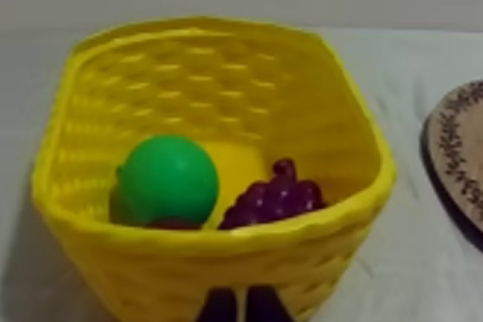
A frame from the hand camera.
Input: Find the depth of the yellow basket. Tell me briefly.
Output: About 45.2 cm from the camera.
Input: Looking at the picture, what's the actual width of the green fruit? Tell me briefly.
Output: Looks like 6.5 cm.
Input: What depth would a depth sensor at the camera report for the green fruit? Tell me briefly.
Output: About 36.5 cm from the camera.
